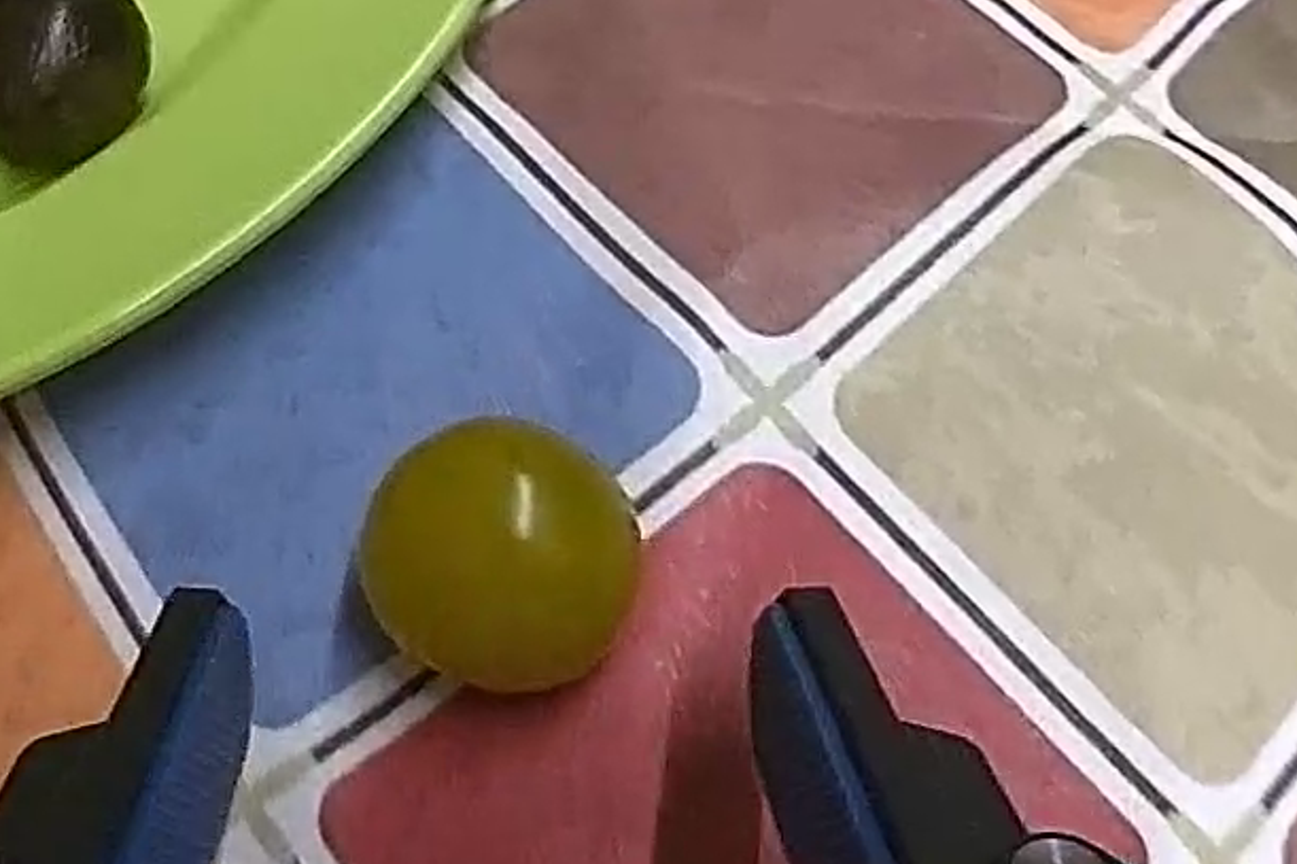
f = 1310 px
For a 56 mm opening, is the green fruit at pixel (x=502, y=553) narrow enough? Yes.
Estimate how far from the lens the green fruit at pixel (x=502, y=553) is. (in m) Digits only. 0.124
